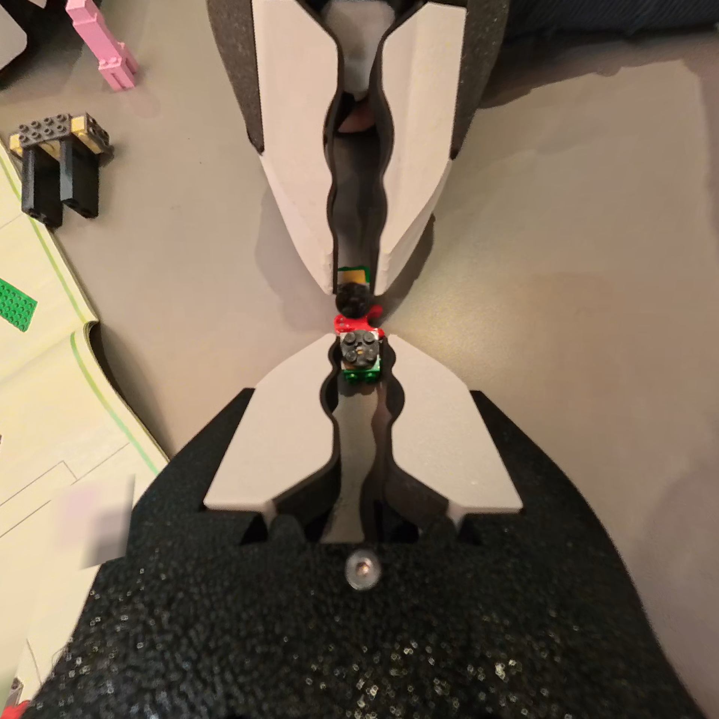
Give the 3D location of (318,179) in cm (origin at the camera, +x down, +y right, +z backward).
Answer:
(-6.5, -1.5, -10.9)

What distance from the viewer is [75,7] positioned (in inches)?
7.38

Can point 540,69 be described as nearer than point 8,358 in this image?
No

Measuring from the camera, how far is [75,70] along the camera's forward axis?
0.762 ft

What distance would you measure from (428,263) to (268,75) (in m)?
0.098

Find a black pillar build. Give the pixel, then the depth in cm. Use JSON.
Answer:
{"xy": [54, 167], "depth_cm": 19.4}

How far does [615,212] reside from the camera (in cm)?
15.5

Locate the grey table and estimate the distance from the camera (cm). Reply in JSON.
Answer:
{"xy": [544, 272], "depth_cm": 15.0}

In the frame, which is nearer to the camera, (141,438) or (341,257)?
(141,438)

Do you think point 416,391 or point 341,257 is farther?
point 341,257

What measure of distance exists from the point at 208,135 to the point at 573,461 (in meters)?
0.278

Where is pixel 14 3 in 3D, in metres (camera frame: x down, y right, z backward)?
(-0.276, -0.267, -0.234)

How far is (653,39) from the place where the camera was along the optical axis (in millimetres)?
184

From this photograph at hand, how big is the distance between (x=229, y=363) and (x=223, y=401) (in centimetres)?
1.9

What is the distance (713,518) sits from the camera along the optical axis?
0.377 feet

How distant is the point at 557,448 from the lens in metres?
0.127

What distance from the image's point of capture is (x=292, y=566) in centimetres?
5.0

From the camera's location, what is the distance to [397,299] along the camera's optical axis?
0.504 ft

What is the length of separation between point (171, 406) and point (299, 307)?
3.14 inches
